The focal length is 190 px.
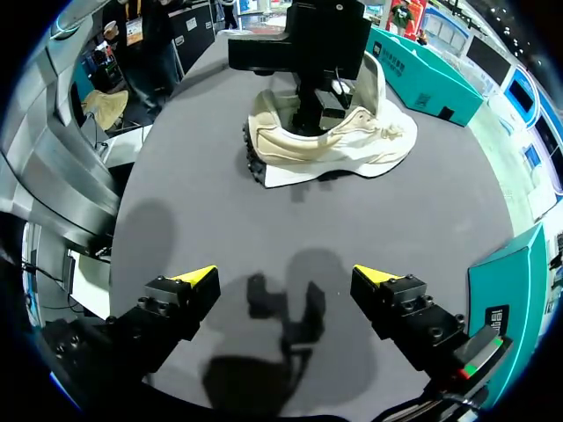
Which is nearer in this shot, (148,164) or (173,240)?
(173,240)

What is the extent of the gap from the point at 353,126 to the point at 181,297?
21.4cm

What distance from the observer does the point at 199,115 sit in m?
0.326

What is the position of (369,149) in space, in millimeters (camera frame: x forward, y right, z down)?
(223, 111, -70)

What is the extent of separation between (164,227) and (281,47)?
26.2 cm

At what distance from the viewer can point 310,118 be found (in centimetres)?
19.4

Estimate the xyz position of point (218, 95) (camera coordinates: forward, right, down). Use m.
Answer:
(0.355, -0.152, -0.244)

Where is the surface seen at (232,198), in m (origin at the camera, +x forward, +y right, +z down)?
(0.248, -0.072, -0.006)

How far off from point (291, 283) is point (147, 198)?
0.850ft

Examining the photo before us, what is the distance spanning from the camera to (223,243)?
22.2cm

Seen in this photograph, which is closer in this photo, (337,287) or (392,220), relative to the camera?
(337,287)

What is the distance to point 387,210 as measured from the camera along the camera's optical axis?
0.797 ft

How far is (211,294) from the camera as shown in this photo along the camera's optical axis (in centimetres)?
9.4

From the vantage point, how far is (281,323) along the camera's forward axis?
183 mm

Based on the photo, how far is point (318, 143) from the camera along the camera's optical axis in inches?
7.66

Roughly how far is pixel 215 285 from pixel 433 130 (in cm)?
52.7

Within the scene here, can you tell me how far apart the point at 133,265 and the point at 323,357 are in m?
0.291

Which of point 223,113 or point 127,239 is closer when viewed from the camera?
point 127,239

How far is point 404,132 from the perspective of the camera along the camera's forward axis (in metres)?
0.230

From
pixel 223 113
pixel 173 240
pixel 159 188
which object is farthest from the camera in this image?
pixel 223 113

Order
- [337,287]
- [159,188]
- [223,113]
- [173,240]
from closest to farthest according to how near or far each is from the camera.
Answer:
[337,287], [173,240], [159,188], [223,113]

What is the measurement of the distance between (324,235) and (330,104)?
0.156m

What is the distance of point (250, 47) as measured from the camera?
0.336 ft
